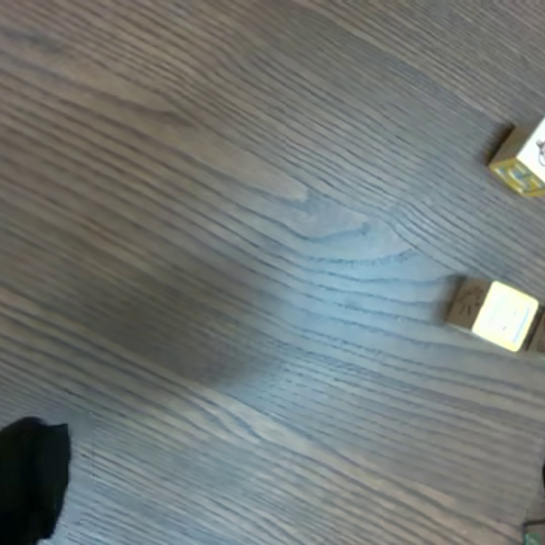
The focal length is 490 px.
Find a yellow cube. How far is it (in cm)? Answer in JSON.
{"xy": [492, 311], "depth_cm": 26.0}
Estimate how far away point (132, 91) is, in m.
0.26
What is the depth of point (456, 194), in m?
0.29
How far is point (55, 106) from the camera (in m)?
0.25
